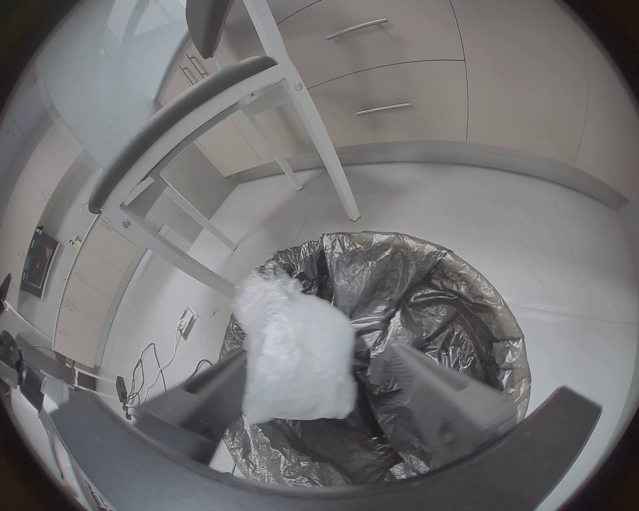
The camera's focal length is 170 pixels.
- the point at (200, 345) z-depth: 47 centimetres.
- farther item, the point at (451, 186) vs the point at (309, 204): The point at (309, 204).
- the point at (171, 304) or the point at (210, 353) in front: The point at (210, 353).
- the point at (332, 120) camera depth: 46 centimetres.
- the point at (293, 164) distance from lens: 77 centimetres.
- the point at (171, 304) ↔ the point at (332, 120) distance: 105 centimetres.
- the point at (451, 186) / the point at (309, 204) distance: 47 centimetres.
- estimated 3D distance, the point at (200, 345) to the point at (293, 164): 85 centimetres.
